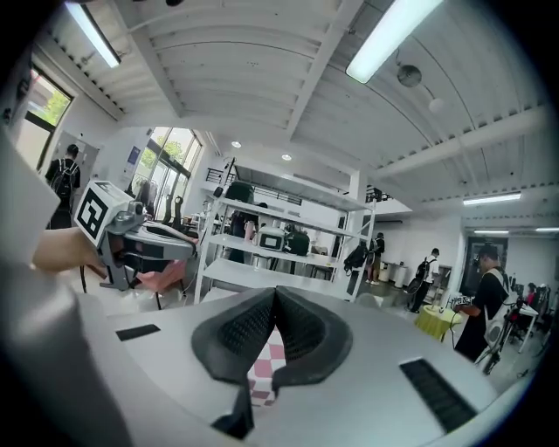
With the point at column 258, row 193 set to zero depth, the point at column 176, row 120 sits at -5.50 meters.
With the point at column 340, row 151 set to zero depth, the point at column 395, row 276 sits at 1.46 meters.
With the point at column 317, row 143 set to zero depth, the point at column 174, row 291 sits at -0.53 meters.
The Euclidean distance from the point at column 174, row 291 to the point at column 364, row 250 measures 2.70 meters.
